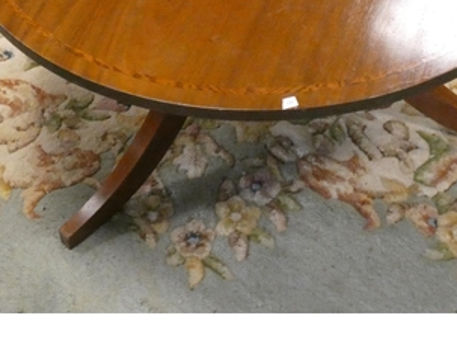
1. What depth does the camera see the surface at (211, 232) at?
Depth: 2.26 meters.
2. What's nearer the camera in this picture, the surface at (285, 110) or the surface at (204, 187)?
Going with the surface at (285, 110).
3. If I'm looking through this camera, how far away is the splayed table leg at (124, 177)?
That's 2.23 meters.
